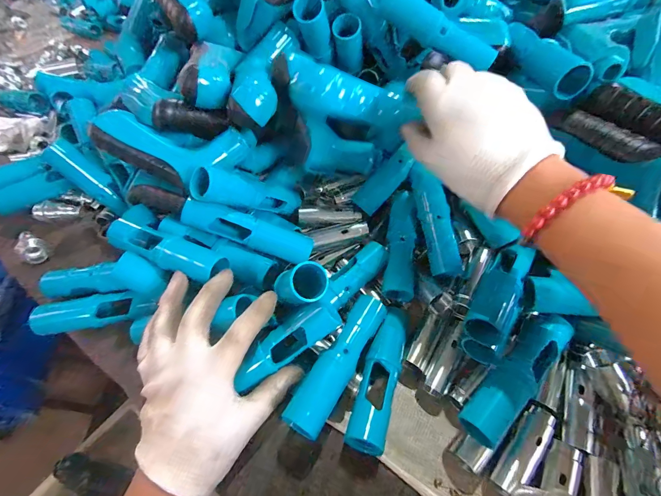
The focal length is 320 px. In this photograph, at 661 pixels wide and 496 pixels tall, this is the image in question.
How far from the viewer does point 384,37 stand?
0.348 meters

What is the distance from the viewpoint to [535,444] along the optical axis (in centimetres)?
24.2

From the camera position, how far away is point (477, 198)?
0.228 metres

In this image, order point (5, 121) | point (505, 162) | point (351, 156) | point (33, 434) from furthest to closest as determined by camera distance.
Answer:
1. point (33, 434)
2. point (5, 121)
3. point (351, 156)
4. point (505, 162)

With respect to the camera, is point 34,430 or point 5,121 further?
point 34,430

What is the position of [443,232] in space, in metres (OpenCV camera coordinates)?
(0.111, -0.015, 0.314)

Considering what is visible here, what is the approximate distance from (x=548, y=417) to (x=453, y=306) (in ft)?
0.359

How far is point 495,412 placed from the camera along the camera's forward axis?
236 millimetres

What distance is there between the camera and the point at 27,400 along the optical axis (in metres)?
0.576

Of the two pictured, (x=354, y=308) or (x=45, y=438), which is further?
(x=45, y=438)

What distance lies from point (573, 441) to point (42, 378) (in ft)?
2.631

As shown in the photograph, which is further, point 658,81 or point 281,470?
point 658,81

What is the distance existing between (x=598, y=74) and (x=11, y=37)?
1.164 meters

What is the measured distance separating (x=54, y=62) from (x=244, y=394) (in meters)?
0.818

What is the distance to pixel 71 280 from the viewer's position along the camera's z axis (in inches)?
12.69

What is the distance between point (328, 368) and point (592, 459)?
21.0 centimetres

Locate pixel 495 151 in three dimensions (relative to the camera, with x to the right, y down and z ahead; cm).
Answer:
(11.0, -6.4, 21.3)

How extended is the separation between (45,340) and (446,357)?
2.231ft

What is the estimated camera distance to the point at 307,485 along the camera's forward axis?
238 millimetres

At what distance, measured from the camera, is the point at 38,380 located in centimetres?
58.4

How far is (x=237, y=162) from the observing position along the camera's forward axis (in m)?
0.321

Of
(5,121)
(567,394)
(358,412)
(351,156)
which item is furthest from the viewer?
(5,121)

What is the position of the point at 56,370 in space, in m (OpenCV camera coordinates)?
(-0.521, 0.234, 0.606)
